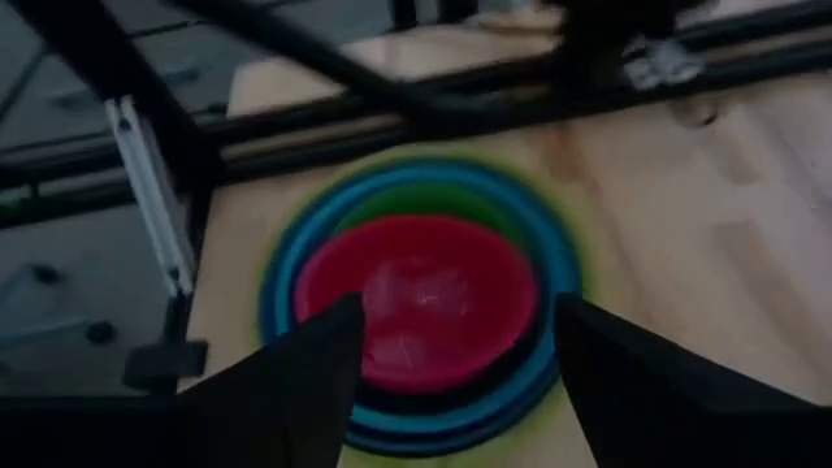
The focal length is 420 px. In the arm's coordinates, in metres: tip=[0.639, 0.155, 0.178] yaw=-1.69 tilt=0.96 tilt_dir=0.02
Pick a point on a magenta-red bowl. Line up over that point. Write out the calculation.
Magenta-red bowl: at (416, 306)
Spot straight below the gripper: (481, 396)
Gap right in the picture ≈ -0.031 m
Gap up in the picture ≈ 0.047 m
Picture right, in the arm's axes = (cos(yaw), sin(yaw)) = (cos(-1.69), sin(-1.69)) = (-0.119, -0.993)
Picture up, in the arm's axes = (-sin(yaw), cos(yaw)) = (0.993, -0.119)
Move = gap right · picture right + gap up · picture up = -0.031 · (-0.119, -0.993) + 0.047 · (0.993, -0.119) = (0.050, 0.025) m
New position = tip + move = (0.639, 0.155) + (0.050, 0.025) = (0.689, 0.180) m
Distance to move = √(0.050² + 0.025²) = 0.056 m
Lined up to begin with (within 0.02 m)? 0.056 ≥ 0.02, so no
